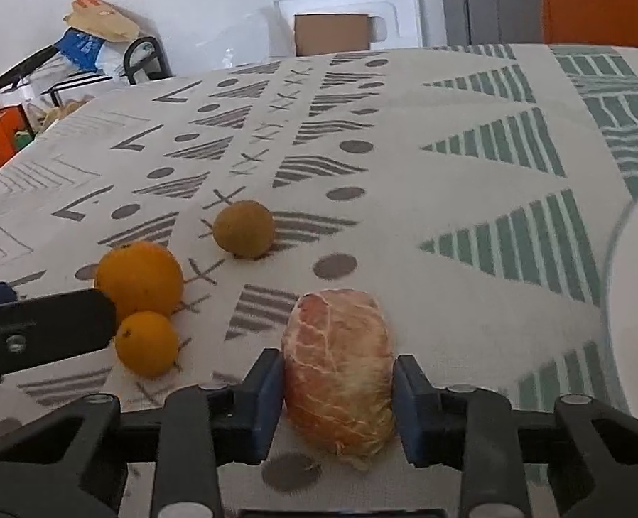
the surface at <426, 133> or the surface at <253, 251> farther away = surface at <426, 133>
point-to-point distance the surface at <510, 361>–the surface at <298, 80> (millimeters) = 300
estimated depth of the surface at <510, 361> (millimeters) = 168
